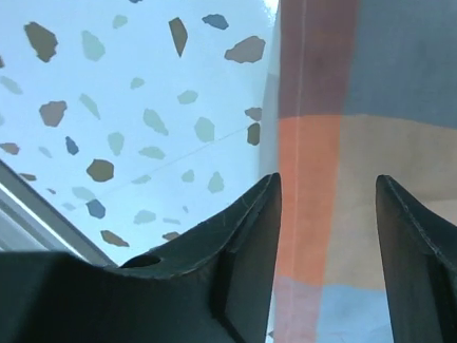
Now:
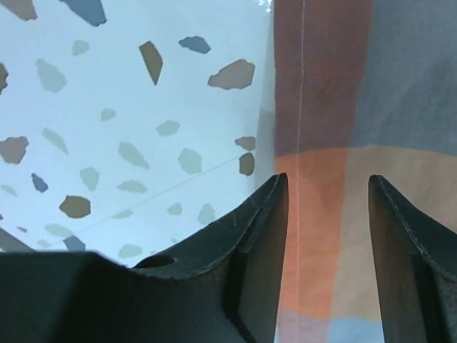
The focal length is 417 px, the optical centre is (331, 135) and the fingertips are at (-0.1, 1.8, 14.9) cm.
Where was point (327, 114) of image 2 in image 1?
[323, 84]
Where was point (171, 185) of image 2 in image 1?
[186, 152]
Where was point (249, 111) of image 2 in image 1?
[258, 83]
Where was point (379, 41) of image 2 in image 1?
[366, 19]
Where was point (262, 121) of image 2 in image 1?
[268, 93]
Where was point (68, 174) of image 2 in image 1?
[97, 138]
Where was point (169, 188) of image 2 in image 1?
[184, 155]
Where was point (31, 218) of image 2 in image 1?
[60, 181]
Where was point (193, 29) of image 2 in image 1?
[215, 7]
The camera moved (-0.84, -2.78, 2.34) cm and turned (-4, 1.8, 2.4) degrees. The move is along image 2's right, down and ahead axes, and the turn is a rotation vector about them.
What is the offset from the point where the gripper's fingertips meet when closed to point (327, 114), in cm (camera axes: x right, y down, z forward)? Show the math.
Match in image 1: (323, 84)
Lens distortion: small
Without the rotation = (323, 84) rotated by (4, -1.8, -2.4) degrees = (307, 55)
Parallax in y = 55 − 114 = -59 px
Pixels from centre = 55 − 135 = -80 px
Depth = (focal length × move down − pixels from centre × move ahead) ÷ parallax = (417 × (-2.78) − (-80) × 2.34) ÷ (-59) = (-1159.26 − (-187.2)) ÷ (-59) = -972.06 ÷ (-59) = 16.5 cm
Right of the camera = (x − centre x) × depth ÷ focal length = (327 − 331) × 16.5 ÷ 417 = -0.2 cm
Down from the camera = (y − centre y) × depth ÷ focal length = (114 − 135) × 16.5 ÷ 417 = -0.8 cm
From the fingertips = (right, down, depth) − fingertips = (-0.2, -0.8, 16.5) − (-0.1, 1.8, 14.9) = (-0.1, -2.6, 1.6) cm
Is that point where the fingertips would close? no
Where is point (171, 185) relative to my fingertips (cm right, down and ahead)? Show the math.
Match in image 1: (186, 152)
Lens distortion: small
Without the rotation = (186, 152) rotated by (4, -1.8, -2.4) degrees = (172, 129)
Parallax in y = 129 − 185 = -56 px
Pixels from centre = 129 − 135 = -6 px
Depth = (focal length × move down − pixels from centre × move ahead) ÷ parallax = (417 × (-2.78) − (-6) × 2.34) ÷ (-56) = (-1159.26 − (-14.04)) ÷ (-56) = -1145.22 ÷ (-56) = 20.5 cm
Right of the camera = (x − centre x) × depth ÷ focal length = (171 − 331) × 20.5 ÷ 417 = -7.9 cm
Down from the camera = (y − centre y) × depth ÷ focal length = (185 − 135) × 20.5 ÷ 417 = 2.5 cm
From the fingertips = (right, down, depth) − fingertips = (-7.9, 2.5, 20.5) − (-0.1, 1.8, 14.9) = (-7.8, 0.7, 5.6) cm
Is that point where the fingertips would close? no
